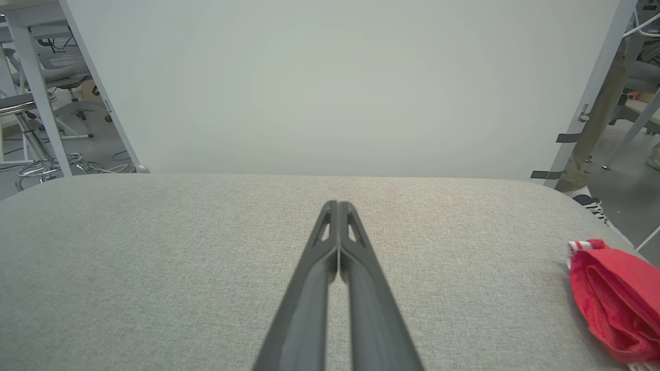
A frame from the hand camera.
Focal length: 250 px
**Question:** How far off is the point at 541,312 from whoever took this picture in centimetres? Digits only.
**Answer:** 22.4

**Question:** What is the Euclidean distance between the point at 541,312 and the point at 445,321 in centimetres? Digits only.
**Answer:** 9.3

**Question:** Where along the depth axis is the point at 367,150, counting from the camera in centimetres? Digits only.
**Answer:** 64.6

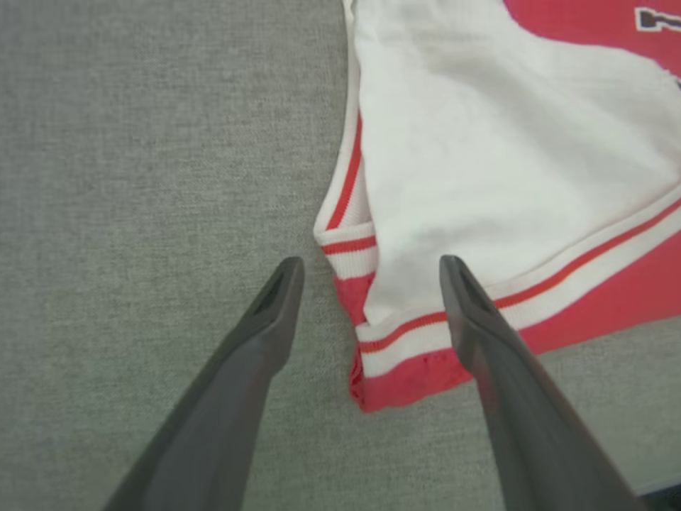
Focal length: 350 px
**Question:** How far off is the point at 664,402 from whoever took this picture in centimetres? Digits only.
**Answer:** 13.2

**Question:** What is the Euclidean distance between the point at 630,390 and the point at 649,81 in centimetres? Digits only.
**Answer:** 12.5

**Question:** Where along the depth axis is the point at 640,167, counting from the camera in centimetres? Digits only.
**Answer:** 12.4

